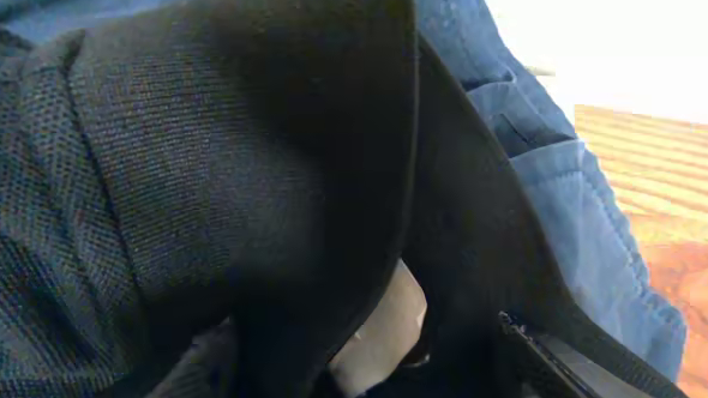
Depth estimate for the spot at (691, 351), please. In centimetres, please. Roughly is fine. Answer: 17
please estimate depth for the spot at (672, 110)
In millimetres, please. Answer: 218
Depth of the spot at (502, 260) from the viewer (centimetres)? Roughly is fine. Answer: 9
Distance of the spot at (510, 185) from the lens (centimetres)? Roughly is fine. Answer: 9
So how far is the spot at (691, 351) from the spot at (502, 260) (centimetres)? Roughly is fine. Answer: 16
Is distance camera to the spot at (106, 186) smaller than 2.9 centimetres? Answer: no
